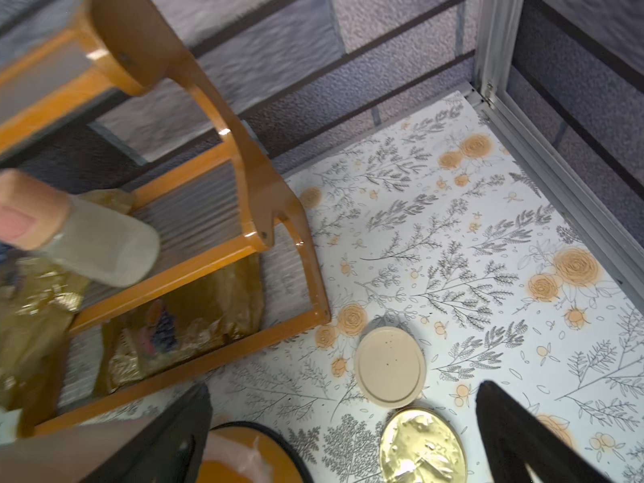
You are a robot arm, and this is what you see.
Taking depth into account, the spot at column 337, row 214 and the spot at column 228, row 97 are 23 centimeters apart.
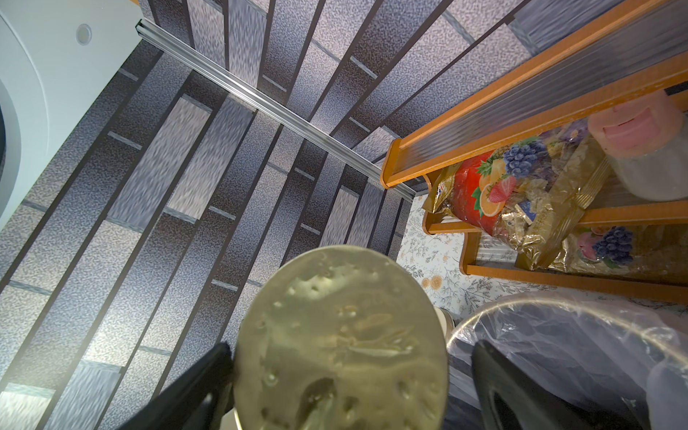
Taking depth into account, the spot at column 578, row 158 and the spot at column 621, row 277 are 19 centimeters apart.
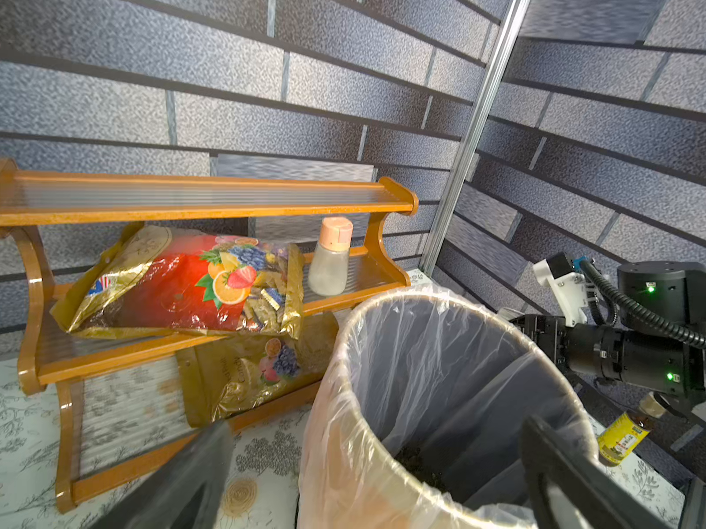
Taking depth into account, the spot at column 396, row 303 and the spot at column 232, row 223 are 40 centimeters apart.
